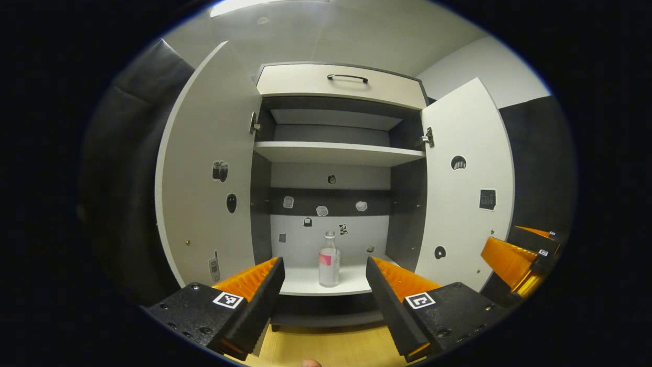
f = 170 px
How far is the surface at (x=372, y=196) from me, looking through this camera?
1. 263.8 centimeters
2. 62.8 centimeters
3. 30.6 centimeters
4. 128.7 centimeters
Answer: 2
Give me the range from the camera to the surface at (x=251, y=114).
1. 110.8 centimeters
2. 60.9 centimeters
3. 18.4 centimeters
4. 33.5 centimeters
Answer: 4
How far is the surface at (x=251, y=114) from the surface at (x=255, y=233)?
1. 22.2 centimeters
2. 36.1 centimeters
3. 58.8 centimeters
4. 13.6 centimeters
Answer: 2
